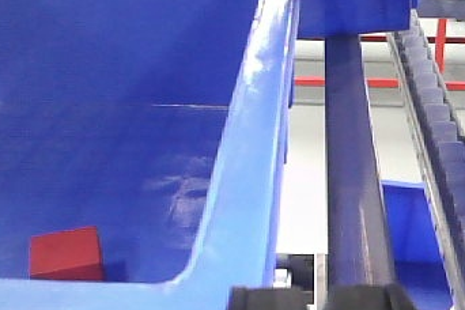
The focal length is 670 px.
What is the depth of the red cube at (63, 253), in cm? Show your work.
True size ≈ 3.7 cm
Opposite edges: (30, 253), (101, 253)
Size in the image = 101 - 30 = 71 px
Distance from the camera = focal length · true size / size in the image = 670 · 3.7 / 71 = 34.9 cm
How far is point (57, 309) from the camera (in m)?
0.141
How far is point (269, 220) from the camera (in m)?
0.178
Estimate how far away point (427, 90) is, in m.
0.674
